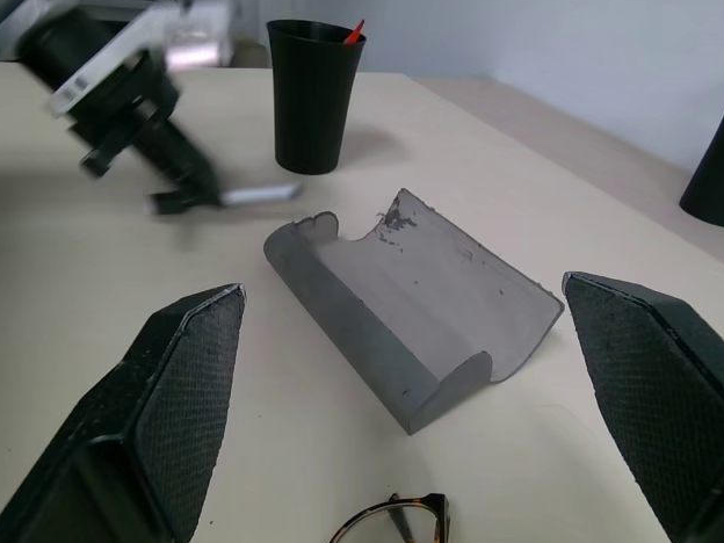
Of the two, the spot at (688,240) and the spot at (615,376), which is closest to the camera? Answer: the spot at (615,376)
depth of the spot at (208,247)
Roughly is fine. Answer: 30 centimeters
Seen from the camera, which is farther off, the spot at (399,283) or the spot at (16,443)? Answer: the spot at (399,283)
